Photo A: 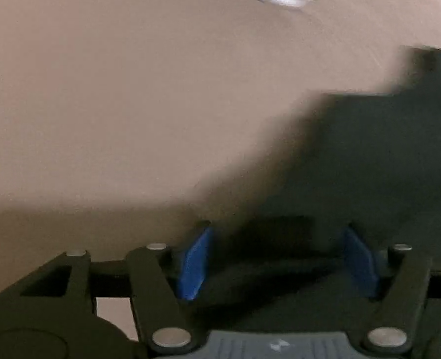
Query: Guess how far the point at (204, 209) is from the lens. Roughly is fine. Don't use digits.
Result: Seventeen centimetres.
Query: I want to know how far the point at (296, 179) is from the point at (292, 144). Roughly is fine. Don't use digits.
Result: Two centimetres.
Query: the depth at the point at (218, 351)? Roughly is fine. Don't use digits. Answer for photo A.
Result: Six centimetres.
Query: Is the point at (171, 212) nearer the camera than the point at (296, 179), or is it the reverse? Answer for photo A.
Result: The point at (171, 212).
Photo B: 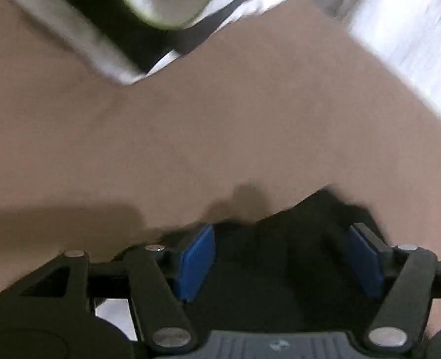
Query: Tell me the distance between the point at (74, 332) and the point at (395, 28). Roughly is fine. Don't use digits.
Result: One hundred centimetres.
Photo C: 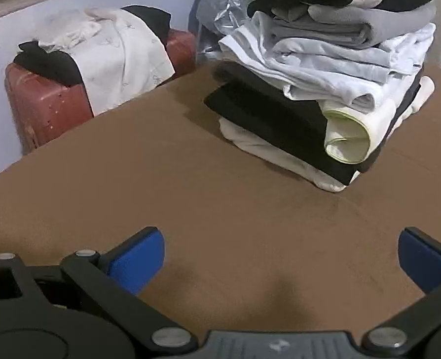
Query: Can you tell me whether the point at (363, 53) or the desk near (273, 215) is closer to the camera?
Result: The point at (363, 53).
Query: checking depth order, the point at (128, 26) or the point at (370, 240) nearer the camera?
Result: The point at (370, 240).
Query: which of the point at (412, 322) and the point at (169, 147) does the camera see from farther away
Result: The point at (169, 147).
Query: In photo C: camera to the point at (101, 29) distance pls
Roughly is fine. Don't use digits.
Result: Seventy-two centimetres.
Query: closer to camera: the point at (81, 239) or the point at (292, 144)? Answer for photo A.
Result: The point at (81, 239).
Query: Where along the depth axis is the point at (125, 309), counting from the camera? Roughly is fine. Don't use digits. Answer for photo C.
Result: Eight centimetres.
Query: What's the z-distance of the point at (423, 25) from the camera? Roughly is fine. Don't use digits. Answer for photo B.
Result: Eighty-two centimetres.
